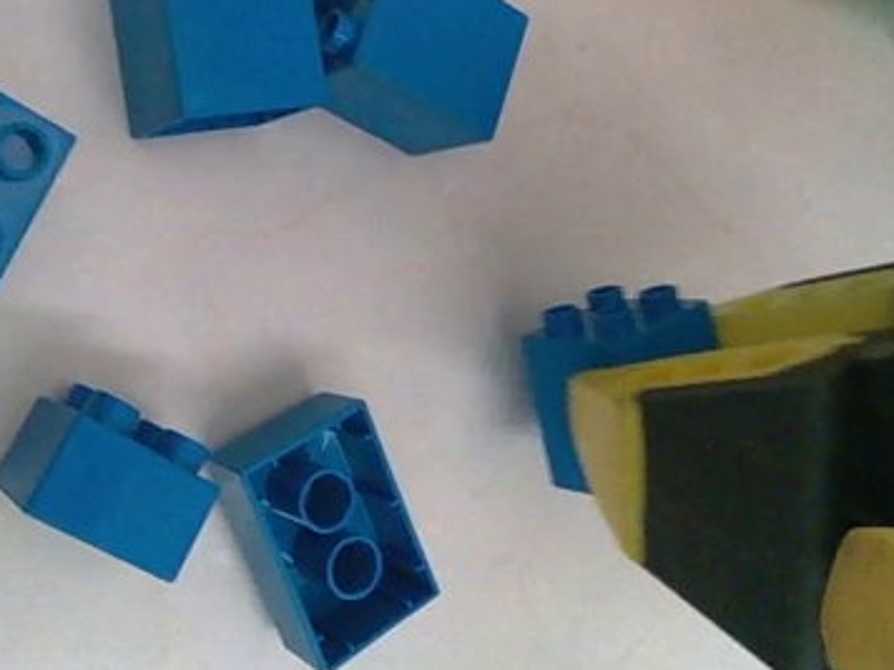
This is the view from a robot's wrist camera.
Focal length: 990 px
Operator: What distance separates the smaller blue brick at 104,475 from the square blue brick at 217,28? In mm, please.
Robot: around 85 mm
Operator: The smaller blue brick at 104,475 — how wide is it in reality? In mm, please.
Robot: around 39 mm
